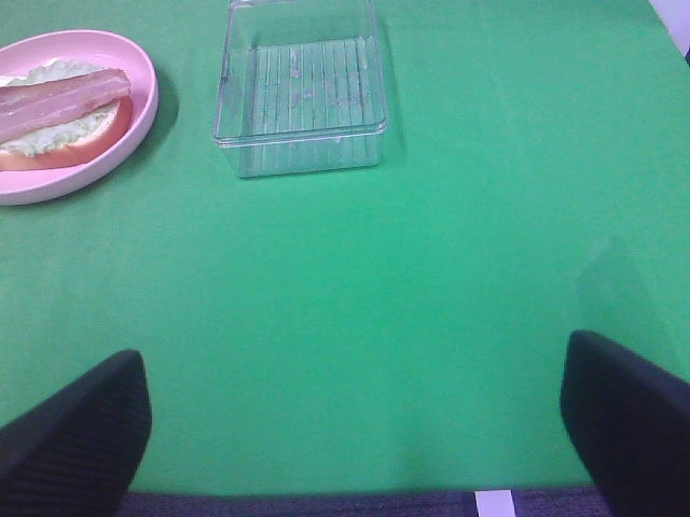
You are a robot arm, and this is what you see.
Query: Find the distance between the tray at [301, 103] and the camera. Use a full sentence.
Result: Seen from the camera, the tray at [301, 103] lies at a depth of 483 mm.
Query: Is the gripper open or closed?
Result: The gripper is open.
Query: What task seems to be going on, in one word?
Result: Cooking
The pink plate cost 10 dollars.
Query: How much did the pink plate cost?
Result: 10 dollars
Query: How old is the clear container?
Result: Can't tell from the photo.
